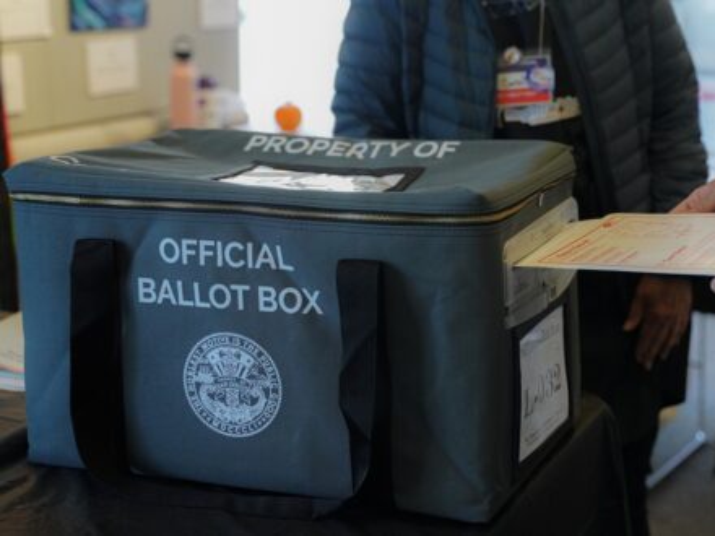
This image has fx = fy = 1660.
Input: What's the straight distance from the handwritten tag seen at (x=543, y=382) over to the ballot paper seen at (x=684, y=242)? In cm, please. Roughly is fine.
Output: Looks like 18 cm.
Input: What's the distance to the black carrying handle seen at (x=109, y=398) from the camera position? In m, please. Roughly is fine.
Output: About 1.48 m from the camera.
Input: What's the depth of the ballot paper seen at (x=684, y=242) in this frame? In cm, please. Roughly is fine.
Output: The ballot paper seen at (x=684, y=242) sits about 149 cm away.
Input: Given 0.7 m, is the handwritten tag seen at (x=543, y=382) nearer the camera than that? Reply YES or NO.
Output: NO
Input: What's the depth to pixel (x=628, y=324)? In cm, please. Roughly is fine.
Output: About 229 cm.
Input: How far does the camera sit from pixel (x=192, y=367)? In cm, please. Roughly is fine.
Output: The camera is 144 cm from pixel (x=192, y=367).
